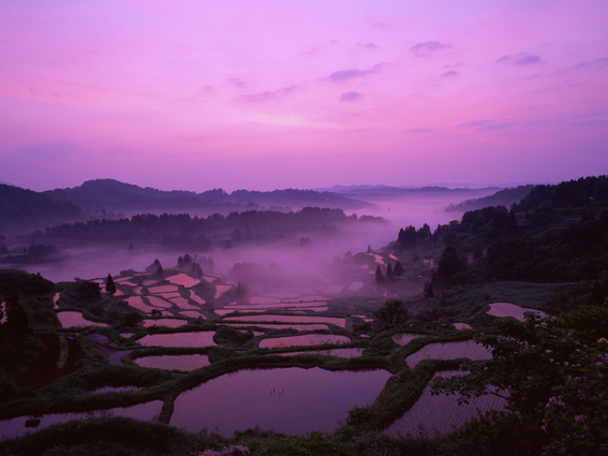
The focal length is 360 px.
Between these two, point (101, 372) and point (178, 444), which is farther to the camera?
point (101, 372)

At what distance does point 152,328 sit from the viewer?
35.0 metres

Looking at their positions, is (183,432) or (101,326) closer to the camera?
(183,432)

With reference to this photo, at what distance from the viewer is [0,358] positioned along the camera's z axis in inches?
865

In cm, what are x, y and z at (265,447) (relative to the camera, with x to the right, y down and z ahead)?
(-139, 785, 1271)

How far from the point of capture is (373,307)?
77571mm

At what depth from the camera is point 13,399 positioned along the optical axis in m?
17.8

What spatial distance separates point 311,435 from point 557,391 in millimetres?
8547

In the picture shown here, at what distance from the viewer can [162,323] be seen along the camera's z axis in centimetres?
3969

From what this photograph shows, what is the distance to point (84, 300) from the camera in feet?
180

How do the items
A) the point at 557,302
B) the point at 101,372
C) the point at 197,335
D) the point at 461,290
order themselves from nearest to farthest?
1. the point at 101,372
2. the point at 197,335
3. the point at 557,302
4. the point at 461,290

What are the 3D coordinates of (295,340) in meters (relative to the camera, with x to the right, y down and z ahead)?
(-0.79, 10.03, 31.73)

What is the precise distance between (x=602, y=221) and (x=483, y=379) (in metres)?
81.7

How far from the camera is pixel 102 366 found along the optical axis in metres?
23.2

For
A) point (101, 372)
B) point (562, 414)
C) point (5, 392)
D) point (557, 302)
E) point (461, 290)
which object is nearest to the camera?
point (562, 414)

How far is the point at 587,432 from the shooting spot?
6.90 metres

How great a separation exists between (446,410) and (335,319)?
1209 inches

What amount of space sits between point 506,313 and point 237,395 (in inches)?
1252

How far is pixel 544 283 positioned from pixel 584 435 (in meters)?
64.3

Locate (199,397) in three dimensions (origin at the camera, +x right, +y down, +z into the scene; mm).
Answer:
(-5830, 9489, 19865)

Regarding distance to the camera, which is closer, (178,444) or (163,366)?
(178,444)

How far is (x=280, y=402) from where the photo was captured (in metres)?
19.1

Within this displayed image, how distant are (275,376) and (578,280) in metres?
57.6
